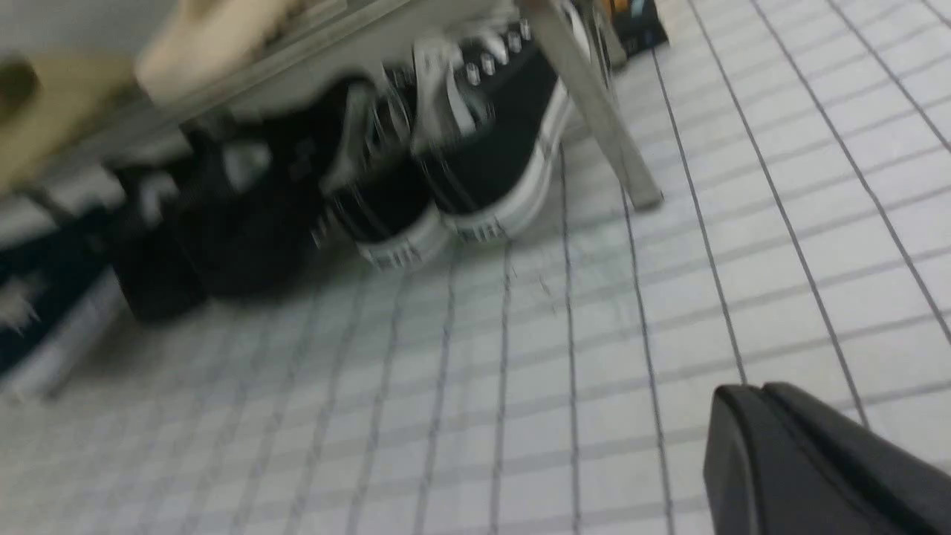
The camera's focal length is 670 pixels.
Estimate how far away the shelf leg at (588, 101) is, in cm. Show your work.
Real size ≈ 2.2 cm
Endpoints: (576, 109), (610, 90)
Size in the image = √((610 − 576)² + (109 − 90)²) = 39 px
Distance from the camera = focal length × real size ÷ size in the image = 670 × 2.2 ÷ 39 = 37.8 cm
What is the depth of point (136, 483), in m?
0.51
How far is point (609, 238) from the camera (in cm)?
44.8
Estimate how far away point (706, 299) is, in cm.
38.2
